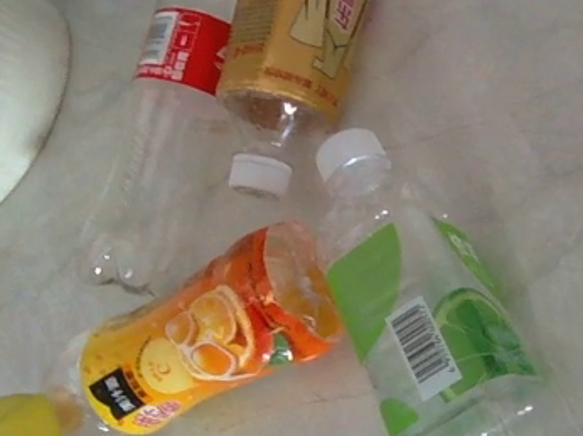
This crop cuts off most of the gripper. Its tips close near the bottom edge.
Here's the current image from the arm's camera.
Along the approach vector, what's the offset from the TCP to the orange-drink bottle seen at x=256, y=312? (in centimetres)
16 centimetres ahead.

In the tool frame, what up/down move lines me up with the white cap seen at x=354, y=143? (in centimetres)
The gripper should go 5 centimetres down.

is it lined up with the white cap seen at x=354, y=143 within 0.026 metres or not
no

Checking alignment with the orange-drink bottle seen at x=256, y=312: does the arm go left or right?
I'd say left.

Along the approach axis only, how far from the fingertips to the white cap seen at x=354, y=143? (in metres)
Roughly 0.22 metres.

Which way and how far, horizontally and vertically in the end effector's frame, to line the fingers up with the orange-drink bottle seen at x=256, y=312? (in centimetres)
It's 5 centimetres left and 10 centimetres down.

